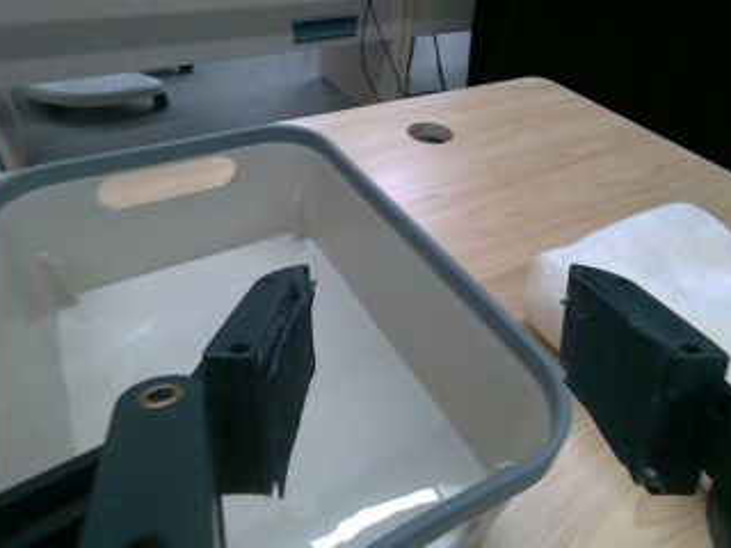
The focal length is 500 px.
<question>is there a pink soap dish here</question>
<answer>No.</answer>
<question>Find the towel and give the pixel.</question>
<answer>[691, 279]</answer>
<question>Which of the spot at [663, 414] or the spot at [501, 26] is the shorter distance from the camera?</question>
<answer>The spot at [663, 414].</answer>
